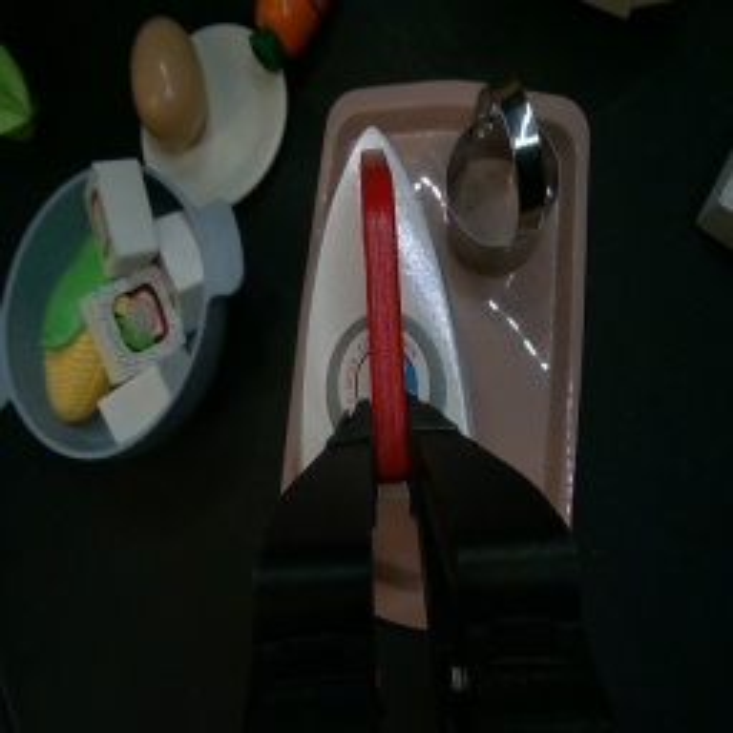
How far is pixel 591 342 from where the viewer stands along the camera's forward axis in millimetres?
271

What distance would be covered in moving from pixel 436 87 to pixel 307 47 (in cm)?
9.7

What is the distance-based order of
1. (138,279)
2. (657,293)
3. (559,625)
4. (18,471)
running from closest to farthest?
(559,625) < (138,279) < (657,293) < (18,471)

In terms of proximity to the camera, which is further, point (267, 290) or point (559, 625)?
point (267, 290)

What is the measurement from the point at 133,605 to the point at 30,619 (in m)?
0.075

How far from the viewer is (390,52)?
30.9 centimetres

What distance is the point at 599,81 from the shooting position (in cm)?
29.0

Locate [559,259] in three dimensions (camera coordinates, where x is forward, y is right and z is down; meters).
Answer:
(0.272, 0.117, -0.054)

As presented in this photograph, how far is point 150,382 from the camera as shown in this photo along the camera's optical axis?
219 millimetres

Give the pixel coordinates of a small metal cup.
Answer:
(511, 173)

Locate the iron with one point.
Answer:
[399,345]

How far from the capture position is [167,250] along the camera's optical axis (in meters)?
0.235

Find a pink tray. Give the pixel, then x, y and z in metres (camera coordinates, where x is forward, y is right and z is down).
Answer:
(559,430), at (0.259, 0.111, 0.023)

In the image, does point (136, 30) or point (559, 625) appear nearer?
point (559, 625)

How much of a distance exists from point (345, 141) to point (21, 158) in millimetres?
250

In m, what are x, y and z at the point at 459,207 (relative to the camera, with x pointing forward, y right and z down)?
(0.266, 0.055, -0.075)

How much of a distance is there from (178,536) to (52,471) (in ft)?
0.328

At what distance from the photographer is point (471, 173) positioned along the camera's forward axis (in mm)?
265

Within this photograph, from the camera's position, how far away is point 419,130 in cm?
29.7

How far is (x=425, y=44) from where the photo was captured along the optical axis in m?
0.307
